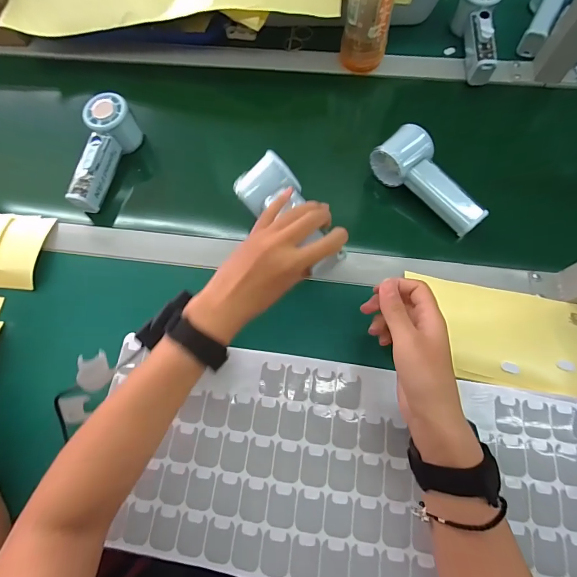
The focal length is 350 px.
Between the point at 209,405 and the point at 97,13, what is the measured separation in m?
0.569

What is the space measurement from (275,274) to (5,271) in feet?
1.136

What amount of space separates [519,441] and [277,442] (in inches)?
9.32

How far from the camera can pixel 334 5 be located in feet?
1.492

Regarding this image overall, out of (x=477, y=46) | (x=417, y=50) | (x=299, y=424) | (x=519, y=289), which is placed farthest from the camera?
(x=417, y=50)

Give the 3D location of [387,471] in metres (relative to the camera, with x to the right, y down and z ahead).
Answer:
(0.095, 0.177, 0.346)

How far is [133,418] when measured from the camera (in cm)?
30.2

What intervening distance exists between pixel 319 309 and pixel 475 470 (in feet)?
0.761

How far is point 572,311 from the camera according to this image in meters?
0.397

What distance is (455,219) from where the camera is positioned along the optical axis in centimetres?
42.4

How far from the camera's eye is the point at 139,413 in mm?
304

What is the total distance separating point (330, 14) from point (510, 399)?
0.515 m

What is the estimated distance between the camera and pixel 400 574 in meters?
0.321

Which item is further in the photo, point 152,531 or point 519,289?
point 519,289

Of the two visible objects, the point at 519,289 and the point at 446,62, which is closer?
the point at 519,289

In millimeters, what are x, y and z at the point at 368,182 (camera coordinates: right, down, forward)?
(113, -150, 497)

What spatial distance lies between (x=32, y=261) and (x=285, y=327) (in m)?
0.325

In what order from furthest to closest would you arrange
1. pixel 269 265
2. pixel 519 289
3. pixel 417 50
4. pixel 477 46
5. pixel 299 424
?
pixel 417 50 → pixel 477 46 → pixel 519 289 → pixel 299 424 → pixel 269 265

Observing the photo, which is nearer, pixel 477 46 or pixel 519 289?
pixel 519 289

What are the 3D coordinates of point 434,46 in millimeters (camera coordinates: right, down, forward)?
(233, -387, 557)

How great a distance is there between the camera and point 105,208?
0.489 metres

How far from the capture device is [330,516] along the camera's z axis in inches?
13.09

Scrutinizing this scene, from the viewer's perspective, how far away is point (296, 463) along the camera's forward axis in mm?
344
